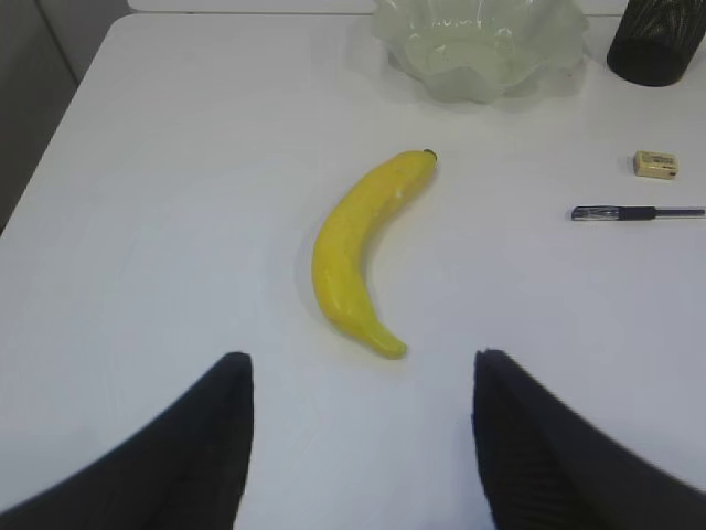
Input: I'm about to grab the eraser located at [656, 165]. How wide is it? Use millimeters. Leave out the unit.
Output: 24
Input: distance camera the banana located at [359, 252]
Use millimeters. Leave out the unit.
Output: 400
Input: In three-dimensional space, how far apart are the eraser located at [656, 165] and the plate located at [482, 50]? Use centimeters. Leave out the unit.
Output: 23.1
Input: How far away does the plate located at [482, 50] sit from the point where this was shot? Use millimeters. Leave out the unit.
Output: 608
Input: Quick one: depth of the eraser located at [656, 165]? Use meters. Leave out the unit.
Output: 0.479
